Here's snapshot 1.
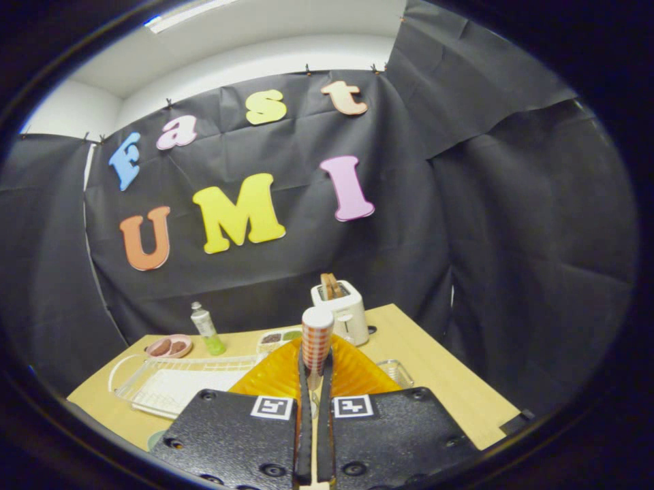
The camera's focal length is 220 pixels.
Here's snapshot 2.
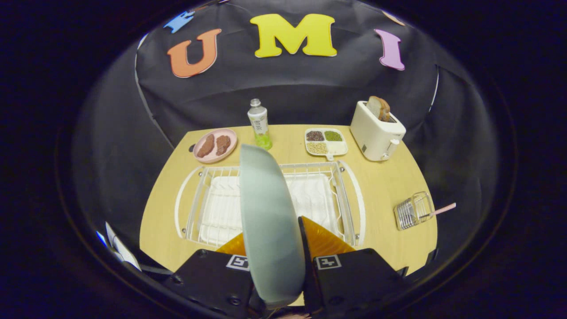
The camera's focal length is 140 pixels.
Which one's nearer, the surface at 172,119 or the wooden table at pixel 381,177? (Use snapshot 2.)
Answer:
The wooden table at pixel 381,177.
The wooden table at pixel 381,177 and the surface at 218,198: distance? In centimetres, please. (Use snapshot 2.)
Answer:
56.6 centimeters.
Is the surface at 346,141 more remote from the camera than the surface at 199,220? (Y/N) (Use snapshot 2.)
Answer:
Y.
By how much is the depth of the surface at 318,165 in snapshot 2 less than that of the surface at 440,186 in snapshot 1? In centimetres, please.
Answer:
38.7 centimeters.
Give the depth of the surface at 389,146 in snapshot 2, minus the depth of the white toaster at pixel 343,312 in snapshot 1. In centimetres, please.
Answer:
-11.4 centimeters.
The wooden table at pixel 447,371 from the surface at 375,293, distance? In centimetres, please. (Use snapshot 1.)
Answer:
54.3 centimeters.
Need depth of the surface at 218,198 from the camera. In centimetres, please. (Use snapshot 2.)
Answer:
39.8 centimeters.
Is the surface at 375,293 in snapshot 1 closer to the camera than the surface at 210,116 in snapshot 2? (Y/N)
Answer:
N.
